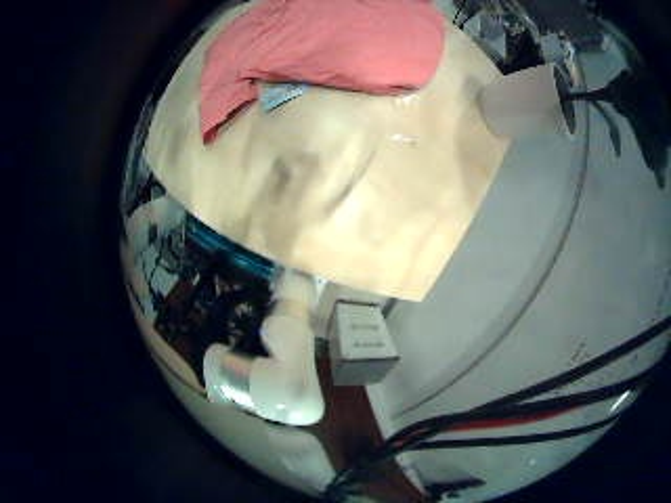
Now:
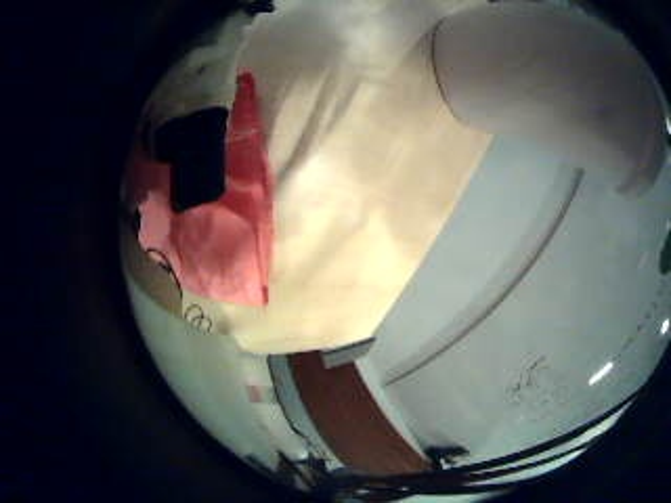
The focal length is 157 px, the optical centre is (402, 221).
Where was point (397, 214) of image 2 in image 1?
[465, 169]
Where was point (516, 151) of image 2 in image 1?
[533, 174]
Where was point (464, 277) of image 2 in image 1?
[499, 280]
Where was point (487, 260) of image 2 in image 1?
[519, 261]
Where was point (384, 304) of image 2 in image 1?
[445, 252]
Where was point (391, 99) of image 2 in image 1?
[466, 117]
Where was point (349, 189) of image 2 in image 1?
[450, 146]
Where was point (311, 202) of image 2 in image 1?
[436, 145]
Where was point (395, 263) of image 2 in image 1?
[460, 205]
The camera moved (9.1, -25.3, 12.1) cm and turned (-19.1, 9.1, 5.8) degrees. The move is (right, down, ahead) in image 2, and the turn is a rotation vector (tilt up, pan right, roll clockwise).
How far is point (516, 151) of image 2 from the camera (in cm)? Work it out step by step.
In image 1: (533, 174)
Lens distortion: too large to triangulate
Depth ≈ 51.9 cm
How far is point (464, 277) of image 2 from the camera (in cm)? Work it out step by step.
In image 1: (499, 280)
Lens distortion: too large to triangulate
Depth ≈ 66.1 cm
